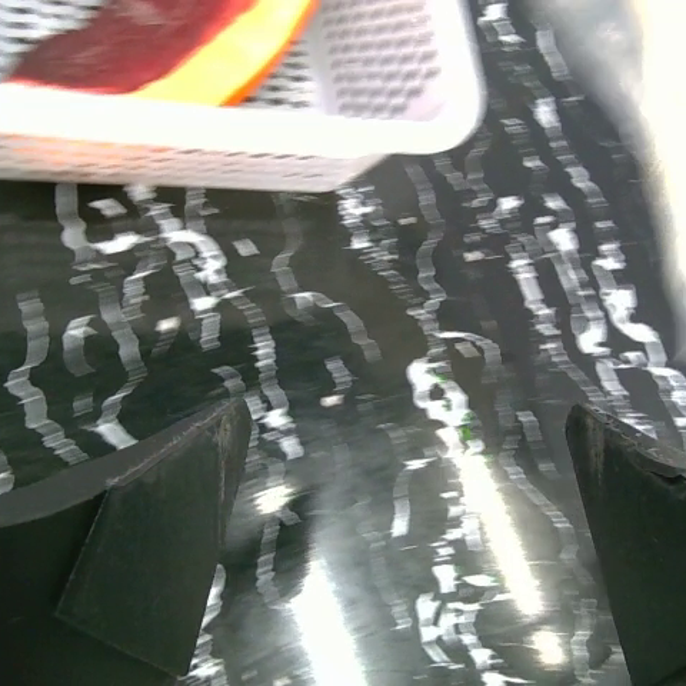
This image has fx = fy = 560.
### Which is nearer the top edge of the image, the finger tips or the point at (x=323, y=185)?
The point at (x=323, y=185).

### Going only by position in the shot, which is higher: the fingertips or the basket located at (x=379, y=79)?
The basket located at (x=379, y=79).

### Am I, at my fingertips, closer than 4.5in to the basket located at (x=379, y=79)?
Nope.

